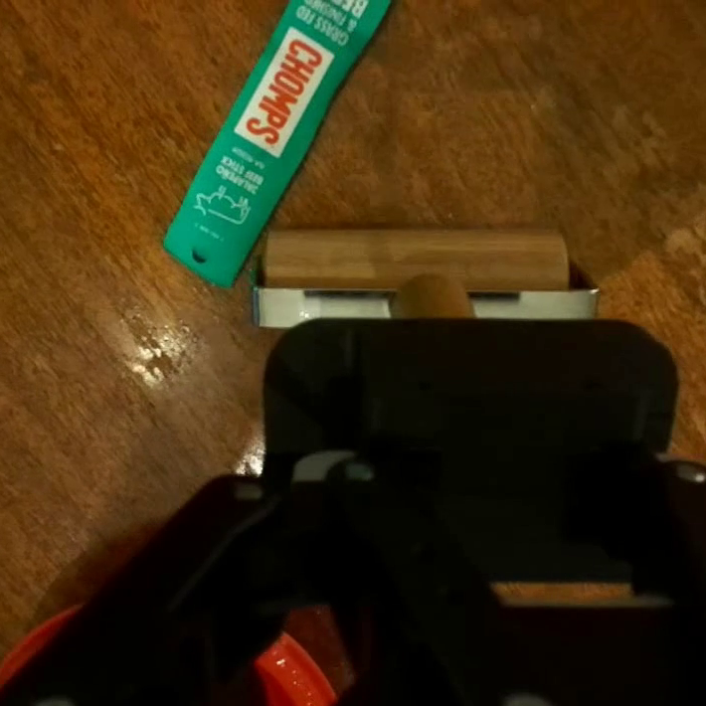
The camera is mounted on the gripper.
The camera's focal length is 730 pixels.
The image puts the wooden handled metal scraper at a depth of 9.5 inches.
